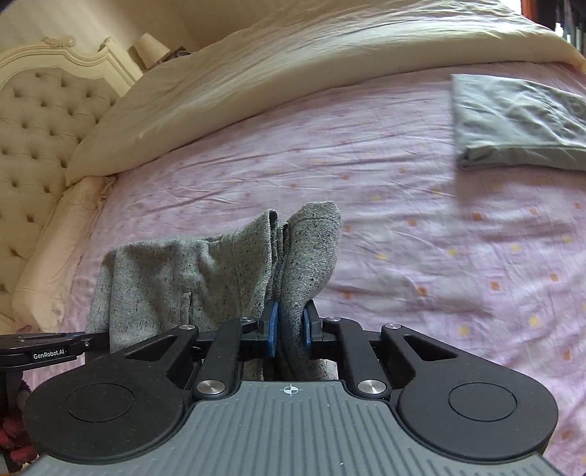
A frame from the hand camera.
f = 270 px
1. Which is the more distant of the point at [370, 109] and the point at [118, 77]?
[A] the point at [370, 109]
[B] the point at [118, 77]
B
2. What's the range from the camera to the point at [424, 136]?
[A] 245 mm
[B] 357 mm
B
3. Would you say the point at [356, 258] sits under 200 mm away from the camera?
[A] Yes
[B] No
B
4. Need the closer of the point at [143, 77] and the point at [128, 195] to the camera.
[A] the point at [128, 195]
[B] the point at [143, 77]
A
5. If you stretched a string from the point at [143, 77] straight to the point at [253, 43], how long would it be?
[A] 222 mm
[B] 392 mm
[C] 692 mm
C
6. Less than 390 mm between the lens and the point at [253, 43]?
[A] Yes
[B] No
B
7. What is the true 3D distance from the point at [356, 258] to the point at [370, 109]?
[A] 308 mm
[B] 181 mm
A
